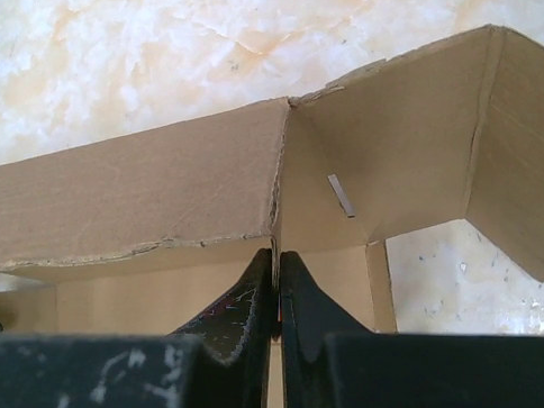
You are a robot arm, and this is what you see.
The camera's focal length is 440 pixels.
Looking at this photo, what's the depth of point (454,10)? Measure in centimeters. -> 30.1
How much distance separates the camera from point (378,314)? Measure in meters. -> 0.288
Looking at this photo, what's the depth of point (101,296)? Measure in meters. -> 0.349
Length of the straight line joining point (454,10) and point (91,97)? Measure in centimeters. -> 30.0
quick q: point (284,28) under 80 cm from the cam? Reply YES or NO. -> YES.
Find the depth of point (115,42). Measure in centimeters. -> 38.9
